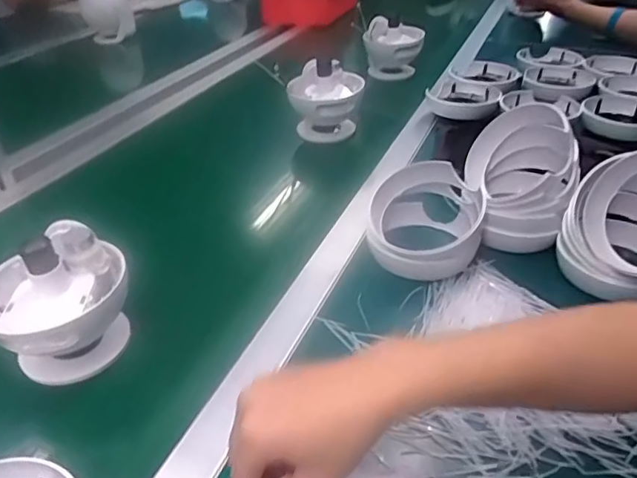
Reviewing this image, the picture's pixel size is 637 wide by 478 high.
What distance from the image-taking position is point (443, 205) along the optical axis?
611 mm

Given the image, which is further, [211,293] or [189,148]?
[211,293]

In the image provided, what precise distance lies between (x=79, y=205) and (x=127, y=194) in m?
0.070

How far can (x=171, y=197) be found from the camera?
2.808ft

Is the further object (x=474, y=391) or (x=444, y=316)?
(x=444, y=316)

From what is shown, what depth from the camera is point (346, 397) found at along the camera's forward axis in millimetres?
287

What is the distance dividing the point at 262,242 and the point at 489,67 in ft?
1.684

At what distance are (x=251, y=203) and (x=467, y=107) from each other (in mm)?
374

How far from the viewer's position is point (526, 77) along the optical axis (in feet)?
2.962

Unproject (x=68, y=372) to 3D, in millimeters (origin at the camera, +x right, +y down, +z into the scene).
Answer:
(-216, 116, 467)

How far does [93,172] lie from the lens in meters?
0.789

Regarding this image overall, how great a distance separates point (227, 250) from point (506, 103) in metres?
0.510

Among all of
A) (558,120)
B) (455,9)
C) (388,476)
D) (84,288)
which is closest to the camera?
(388,476)

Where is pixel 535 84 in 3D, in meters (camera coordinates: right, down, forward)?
(0.355, -0.252, 0.880)

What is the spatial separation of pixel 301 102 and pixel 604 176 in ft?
1.431

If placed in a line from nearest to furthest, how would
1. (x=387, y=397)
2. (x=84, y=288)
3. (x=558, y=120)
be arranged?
1. (x=387, y=397)
2. (x=84, y=288)
3. (x=558, y=120)

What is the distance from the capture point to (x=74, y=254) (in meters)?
0.458

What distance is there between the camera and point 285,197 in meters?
0.886

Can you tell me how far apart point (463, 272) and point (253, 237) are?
45.5 cm

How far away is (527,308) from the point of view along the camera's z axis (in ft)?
1.666

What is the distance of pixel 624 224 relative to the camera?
1.904 ft

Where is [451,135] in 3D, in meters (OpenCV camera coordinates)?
(0.189, -0.147, 0.765)
